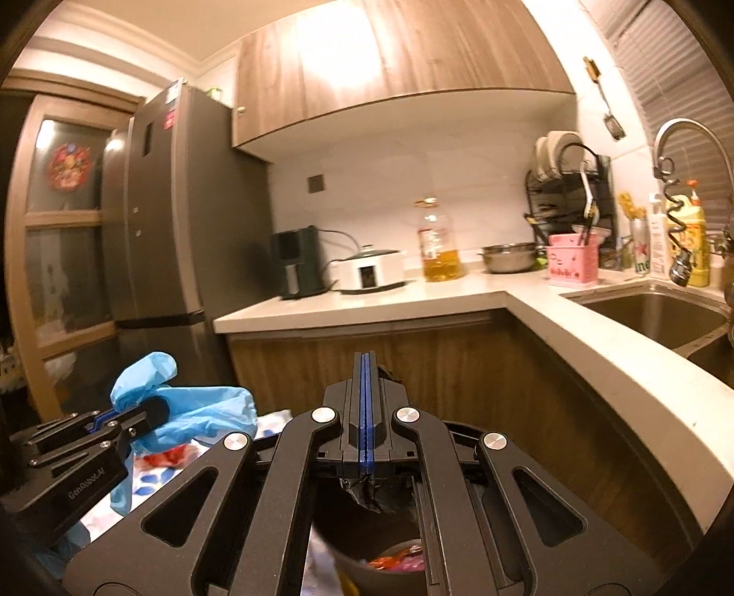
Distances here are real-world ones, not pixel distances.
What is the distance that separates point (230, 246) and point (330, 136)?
68.2 cm

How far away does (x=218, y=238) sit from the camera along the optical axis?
38.66 inches

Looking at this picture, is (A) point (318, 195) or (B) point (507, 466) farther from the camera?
(A) point (318, 195)

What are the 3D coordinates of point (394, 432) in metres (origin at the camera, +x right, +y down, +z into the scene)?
(0.009, 0.044, 0.079)

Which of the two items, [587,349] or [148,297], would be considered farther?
[148,297]

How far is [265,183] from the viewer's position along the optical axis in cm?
134.0

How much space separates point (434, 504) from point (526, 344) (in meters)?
0.672

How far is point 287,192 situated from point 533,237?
1.272 meters

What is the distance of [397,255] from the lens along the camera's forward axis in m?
1.063

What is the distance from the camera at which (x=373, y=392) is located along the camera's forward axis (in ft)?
0.313

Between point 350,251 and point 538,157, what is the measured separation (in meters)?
0.963

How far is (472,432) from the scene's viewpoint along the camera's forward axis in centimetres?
7.8

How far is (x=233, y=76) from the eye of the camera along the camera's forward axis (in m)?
1.032

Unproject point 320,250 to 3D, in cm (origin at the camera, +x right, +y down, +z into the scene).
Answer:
(-19.7, -18.7, 124.7)

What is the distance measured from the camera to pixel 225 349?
37.38 inches

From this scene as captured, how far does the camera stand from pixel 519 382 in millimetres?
656
